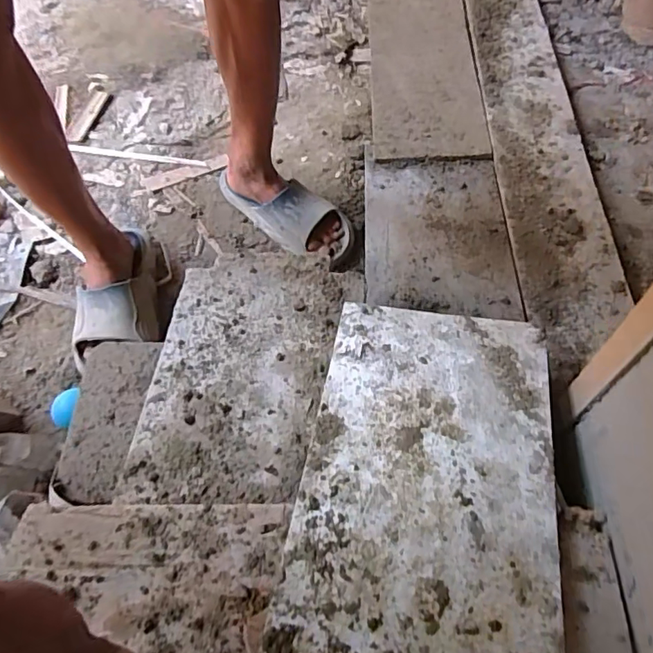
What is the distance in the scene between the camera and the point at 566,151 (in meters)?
0.96

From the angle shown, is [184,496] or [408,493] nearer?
[408,493]

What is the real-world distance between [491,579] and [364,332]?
0.30m

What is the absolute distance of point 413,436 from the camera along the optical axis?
52.7cm

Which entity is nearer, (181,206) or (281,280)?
(281,280)

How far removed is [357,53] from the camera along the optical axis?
1221mm

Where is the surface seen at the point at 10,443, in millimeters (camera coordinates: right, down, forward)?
(-367, 137, 645)

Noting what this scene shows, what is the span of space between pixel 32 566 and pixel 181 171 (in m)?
0.75

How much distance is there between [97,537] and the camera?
545 mm

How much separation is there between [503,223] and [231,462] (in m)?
0.64

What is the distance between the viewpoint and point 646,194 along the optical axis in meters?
0.94

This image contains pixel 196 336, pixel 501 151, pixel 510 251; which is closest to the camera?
pixel 196 336

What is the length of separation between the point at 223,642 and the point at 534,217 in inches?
31.37

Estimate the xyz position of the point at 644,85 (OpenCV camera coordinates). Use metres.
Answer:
(0.755, -0.572, 1.098)

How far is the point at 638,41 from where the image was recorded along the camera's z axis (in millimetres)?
1152

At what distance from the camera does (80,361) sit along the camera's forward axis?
0.84 meters

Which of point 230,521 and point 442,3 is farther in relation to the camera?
point 442,3

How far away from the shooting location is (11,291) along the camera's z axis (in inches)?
37.21

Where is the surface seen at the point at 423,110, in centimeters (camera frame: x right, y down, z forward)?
(21.5, -47.0, 106.2)

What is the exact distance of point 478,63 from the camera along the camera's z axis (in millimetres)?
1108

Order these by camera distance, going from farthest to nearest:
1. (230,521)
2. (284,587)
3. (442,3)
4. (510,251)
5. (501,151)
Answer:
(442,3)
(501,151)
(510,251)
(230,521)
(284,587)

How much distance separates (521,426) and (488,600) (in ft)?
0.56

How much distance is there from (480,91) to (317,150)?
38.8 centimetres
